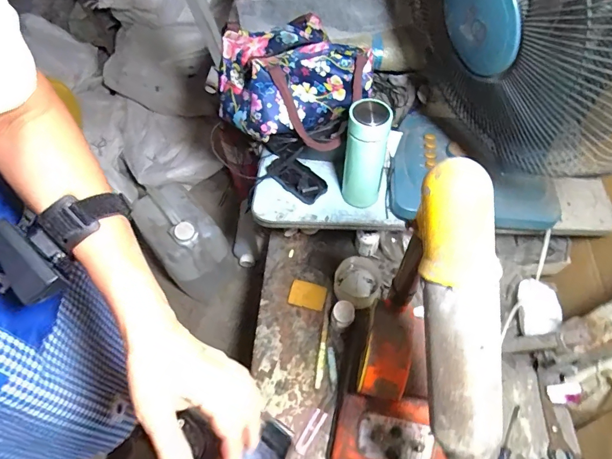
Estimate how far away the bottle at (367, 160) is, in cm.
62.4
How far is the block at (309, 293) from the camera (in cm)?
77.8
